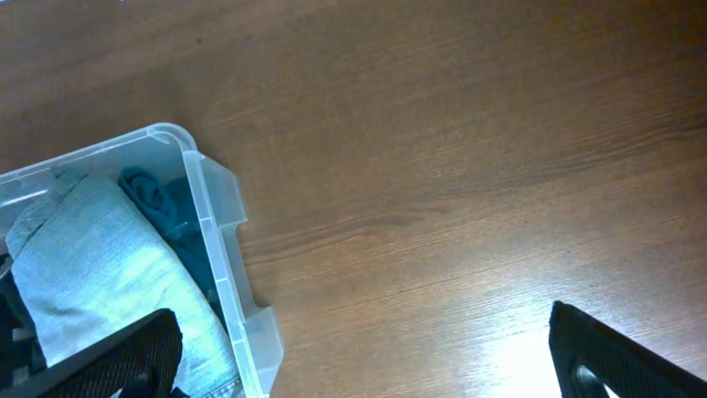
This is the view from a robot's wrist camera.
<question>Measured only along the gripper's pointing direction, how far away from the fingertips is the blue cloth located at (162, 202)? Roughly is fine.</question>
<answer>24 cm</answer>
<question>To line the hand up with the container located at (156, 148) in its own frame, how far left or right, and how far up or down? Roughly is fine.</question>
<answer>left: 18 cm, down: 2 cm</answer>
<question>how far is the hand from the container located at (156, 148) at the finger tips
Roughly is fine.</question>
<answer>30 cm</answer>
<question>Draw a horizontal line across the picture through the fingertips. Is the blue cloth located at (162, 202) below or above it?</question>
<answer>above</answer>
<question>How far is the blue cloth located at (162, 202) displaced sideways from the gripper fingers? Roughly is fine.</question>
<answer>left: 18 cm</answer>
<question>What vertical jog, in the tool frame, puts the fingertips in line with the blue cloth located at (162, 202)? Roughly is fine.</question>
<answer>down: 8 cm</answer>
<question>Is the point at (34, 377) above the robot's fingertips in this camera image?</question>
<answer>no</answer>
